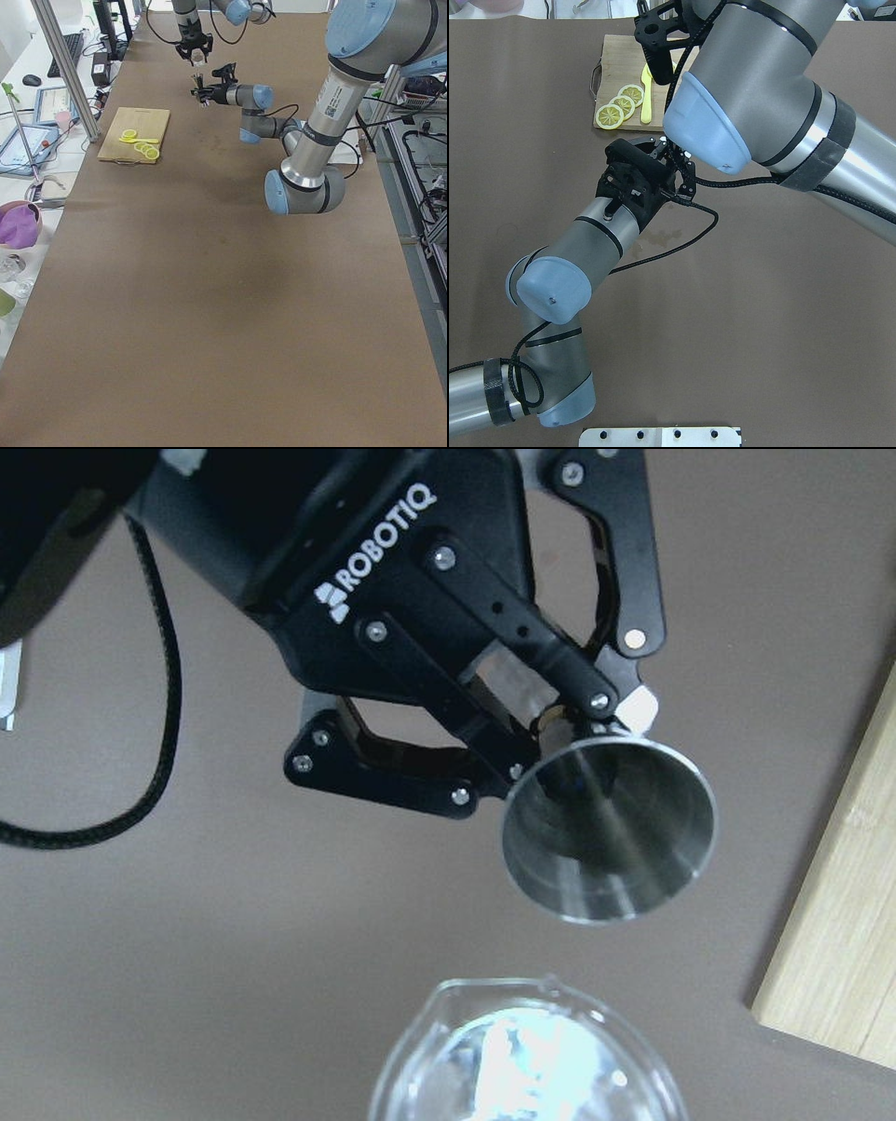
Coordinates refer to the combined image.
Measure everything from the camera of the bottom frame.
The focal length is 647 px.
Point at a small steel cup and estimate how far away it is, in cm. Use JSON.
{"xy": [608, 828], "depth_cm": 17.8}
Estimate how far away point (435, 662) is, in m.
0.18
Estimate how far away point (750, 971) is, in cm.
42.1
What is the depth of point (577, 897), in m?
0.17
